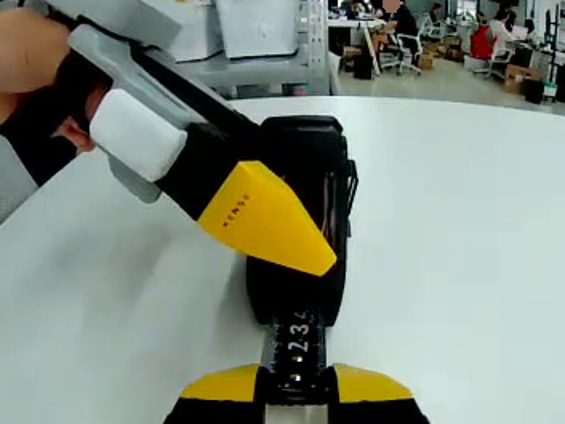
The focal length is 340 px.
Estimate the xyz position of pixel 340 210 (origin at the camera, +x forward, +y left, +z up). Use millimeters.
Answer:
(141, -24, 1)

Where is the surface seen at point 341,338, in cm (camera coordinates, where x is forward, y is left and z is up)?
(15.4, -2.8, -6.1)

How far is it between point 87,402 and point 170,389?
45mm

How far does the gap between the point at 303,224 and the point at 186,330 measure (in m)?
0.09

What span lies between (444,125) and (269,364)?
1.256 ft

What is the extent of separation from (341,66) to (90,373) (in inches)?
174.16

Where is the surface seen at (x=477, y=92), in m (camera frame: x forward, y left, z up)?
(3.296, -2.258, 1.401)

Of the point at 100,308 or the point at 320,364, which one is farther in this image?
the point at 100,308

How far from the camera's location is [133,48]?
14.4 centimetres

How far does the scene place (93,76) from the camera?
114mm

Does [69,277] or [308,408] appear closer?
[308,408]

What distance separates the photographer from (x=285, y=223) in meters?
0.12

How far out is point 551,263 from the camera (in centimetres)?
17.4

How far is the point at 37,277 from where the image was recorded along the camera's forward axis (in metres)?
0.20

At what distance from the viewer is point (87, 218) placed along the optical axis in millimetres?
257

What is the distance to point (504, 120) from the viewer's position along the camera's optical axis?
0.41 m

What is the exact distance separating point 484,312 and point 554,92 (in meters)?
4.74

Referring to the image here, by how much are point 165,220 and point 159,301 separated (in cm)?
8.4

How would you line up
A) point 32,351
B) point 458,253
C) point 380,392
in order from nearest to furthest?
1. point 380,392
2. point 32,351
3. point 458,253

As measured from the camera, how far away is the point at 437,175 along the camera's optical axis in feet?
0.92

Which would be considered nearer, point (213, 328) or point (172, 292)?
point (213, 328)

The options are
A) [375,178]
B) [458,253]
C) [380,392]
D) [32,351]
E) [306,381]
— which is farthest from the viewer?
[375,178]

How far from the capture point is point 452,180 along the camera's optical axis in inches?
10.76
